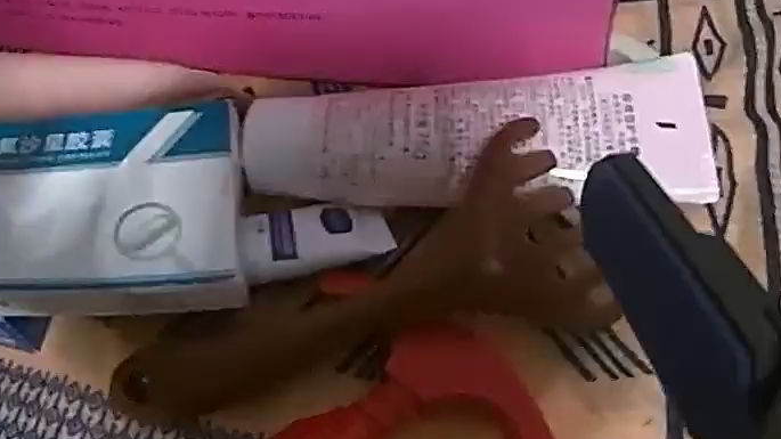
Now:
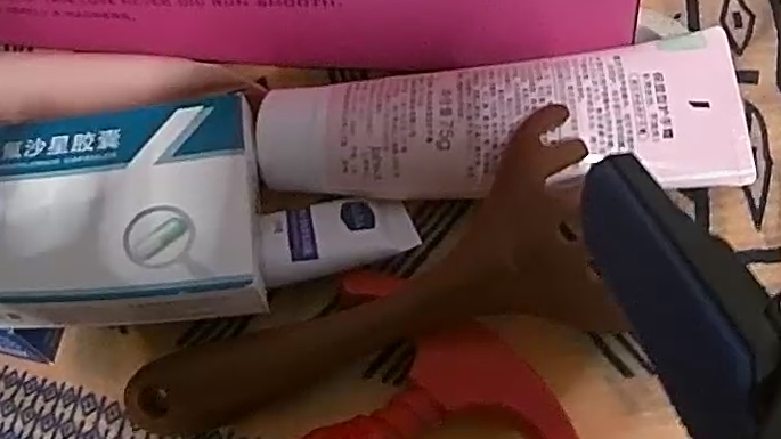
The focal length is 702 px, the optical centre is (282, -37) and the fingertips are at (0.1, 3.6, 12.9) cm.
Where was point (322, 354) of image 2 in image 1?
[300, 347]
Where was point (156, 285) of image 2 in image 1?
[143, 277]
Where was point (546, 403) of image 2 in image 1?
[520, 398]
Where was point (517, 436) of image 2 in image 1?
[491, 430]
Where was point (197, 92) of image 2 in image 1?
[187, 97]
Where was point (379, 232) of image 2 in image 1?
[356, 236]
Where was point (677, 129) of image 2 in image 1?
[644, 148]
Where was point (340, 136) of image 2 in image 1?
[321, 143]
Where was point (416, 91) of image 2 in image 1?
[395, 104]
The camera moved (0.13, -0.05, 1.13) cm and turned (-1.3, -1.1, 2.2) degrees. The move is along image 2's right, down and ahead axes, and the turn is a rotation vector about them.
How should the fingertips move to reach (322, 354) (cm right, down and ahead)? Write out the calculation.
Same point in image 1: (300, 347)
Lens distortion: large, but it has little effect on this depth
With the camera's turn undone = (300, 347) rotated by (1.3, 1.1, -2.2) degrees = (327, 326)
Shift in y = 326 - 354 = -28 px
Pixels from centre = 326 - (-37) = 363 px
Depth = (focal length · move down - pixels from centre · move ahead) / shift = (702 · (-0.05) - 363 · 1.13) / (-28) = (-35.1 - 410.19) / (-28) = -445.29 / (-28) = 15.9 cm
Right of the camera ≈ 1.0 cm
Down from the camera ≈ 10.0 cm
Offset = (right, down, depth) - fingertips = (1.0, 10.0, 15.9) - (0.1, 3.6, 12.9) = (0.9, 6.4, 3.0) cm
Between the fingers? no
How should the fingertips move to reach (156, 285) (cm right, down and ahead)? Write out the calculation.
Same point in image 1: (143, 277)
Lens distortion: large, but it has little effect on this depth
With the camera's turn undone = (143, 277) rotated by (1.3, 1.1, -2.2) degrees = (170, 262)
Shift in y = 262 - 285 = -23 px
Pixels from centre = 262 - (-37) = 299 px
Depth = (focal length · move down - pixels from centre · move ahead) / shift = (702 · (-0.05) - 299 · 1.13) / (-23) = (-35.1 - 337.87) / (-23) = -372.97 / (-23) = 16.2 cm
Right of the camera ≈ -3.2 cm
Down from the camera ≈ 8.1 cm
Offset = (right, down, depth) - fingertips = (-3.2, 8.1, 16.2) - (0.1, 3.6, 12.9) = (-3.3, 4.5, 3.3) cm
Between the fingers? no
